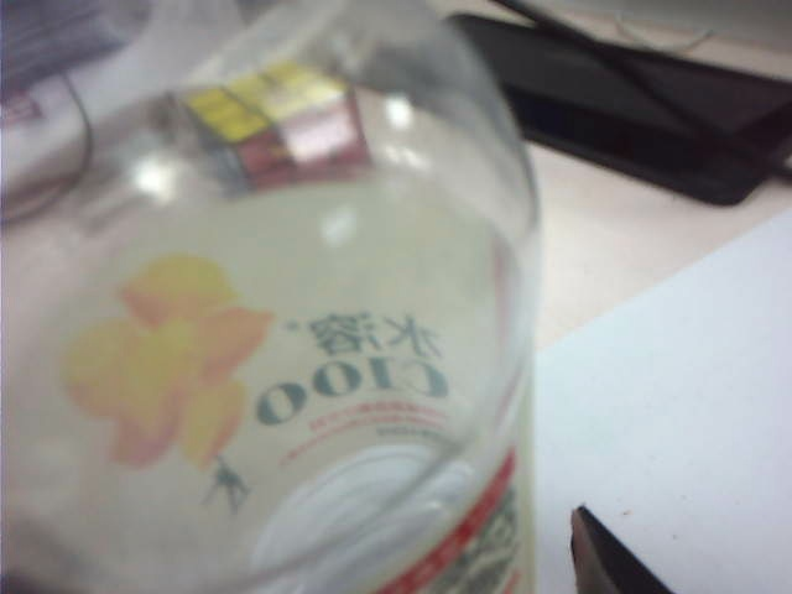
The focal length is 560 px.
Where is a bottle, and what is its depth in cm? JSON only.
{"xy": [267, 349], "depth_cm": 20.0}
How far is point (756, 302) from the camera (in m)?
0.19
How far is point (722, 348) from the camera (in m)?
0.18
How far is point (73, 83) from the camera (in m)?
0.34
